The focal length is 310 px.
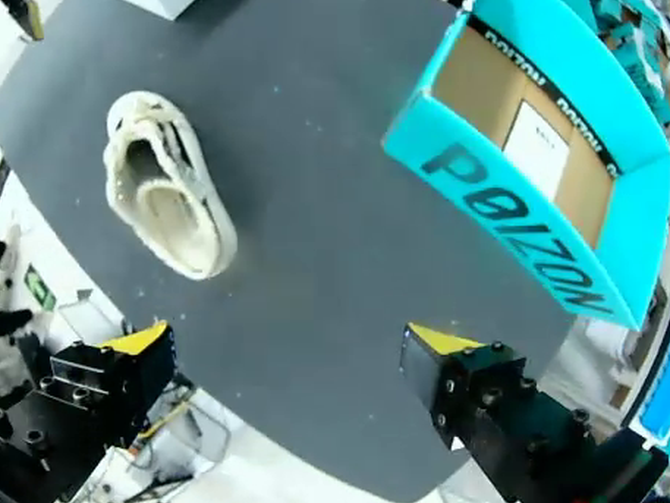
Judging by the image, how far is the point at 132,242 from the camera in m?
0.344

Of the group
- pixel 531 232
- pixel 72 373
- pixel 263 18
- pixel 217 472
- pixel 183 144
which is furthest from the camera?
pixel 217 472

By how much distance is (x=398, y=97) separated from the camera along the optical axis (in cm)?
35.8

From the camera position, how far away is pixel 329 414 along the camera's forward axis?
37.1 cm

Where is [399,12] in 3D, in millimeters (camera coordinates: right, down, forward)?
(111, -345, 352)

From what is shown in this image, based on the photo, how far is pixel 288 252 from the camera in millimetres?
358

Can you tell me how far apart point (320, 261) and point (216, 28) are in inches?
14.26

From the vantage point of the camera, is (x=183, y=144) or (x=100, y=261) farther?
(x=100, y=261)

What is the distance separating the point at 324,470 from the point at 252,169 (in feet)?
1.422

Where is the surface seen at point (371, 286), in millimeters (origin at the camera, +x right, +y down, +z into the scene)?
(44, 42, 366)

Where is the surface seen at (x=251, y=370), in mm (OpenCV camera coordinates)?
(-101, 152, 362)

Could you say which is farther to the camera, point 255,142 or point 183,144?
point 255,142

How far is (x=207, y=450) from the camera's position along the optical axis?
2.712 feet

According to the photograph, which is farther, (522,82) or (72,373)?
(522,82)

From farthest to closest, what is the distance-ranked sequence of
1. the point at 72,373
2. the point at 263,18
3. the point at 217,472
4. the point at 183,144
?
1. the point at 217,472
2. the point at 263,18
3. the point at 183,144
4. the point at 72,373

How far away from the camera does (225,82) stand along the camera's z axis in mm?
342

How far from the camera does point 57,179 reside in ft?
1.078

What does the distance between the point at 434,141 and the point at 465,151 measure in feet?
0.111

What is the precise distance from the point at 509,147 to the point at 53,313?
1.818m

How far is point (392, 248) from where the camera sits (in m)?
0.366

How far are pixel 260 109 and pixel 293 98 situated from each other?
45mm

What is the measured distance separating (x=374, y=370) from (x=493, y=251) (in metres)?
0.215

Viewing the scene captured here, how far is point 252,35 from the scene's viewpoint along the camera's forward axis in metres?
0.341
